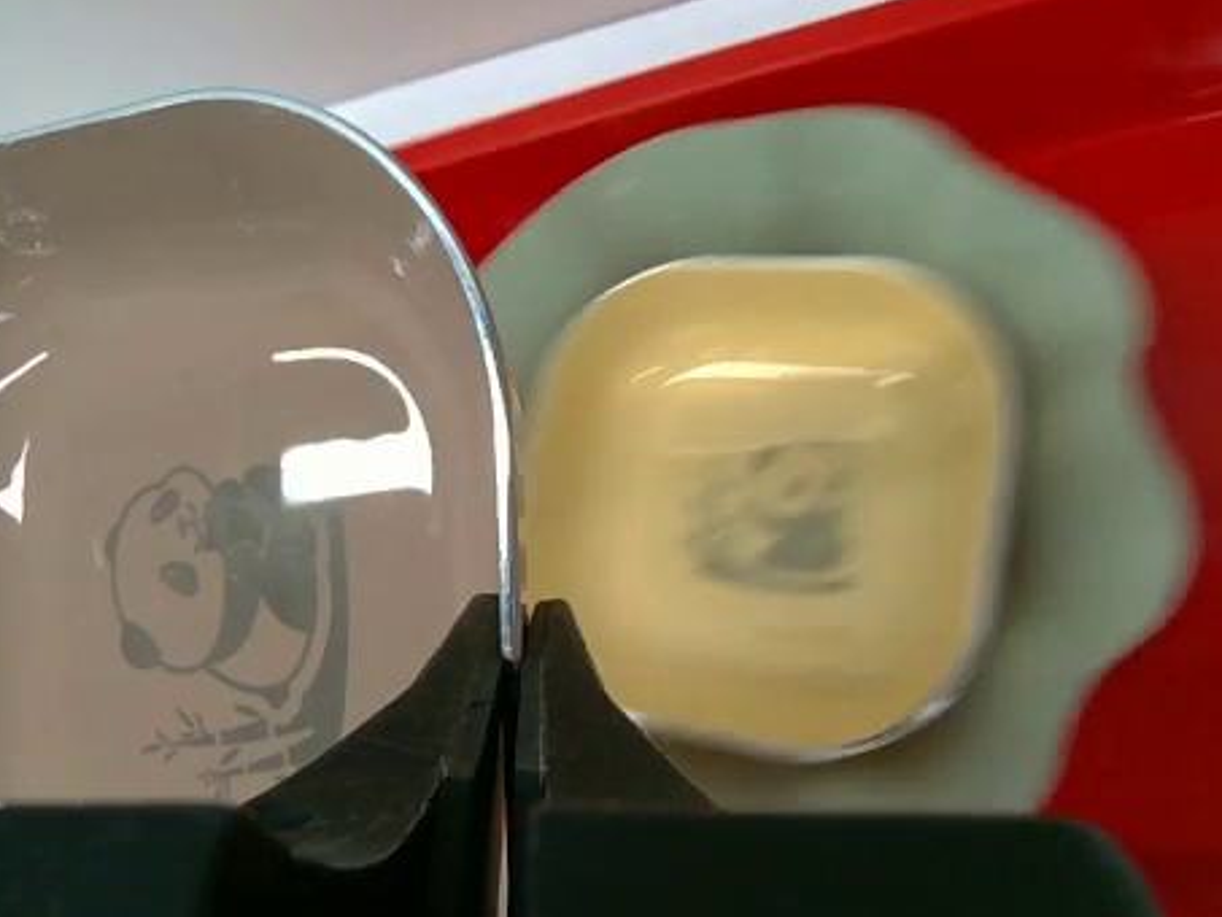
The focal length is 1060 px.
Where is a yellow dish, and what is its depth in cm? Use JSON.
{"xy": [770, 440], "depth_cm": 34.2}
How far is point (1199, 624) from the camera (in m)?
0.297
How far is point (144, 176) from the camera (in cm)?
16.4
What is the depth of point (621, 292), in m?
0.343
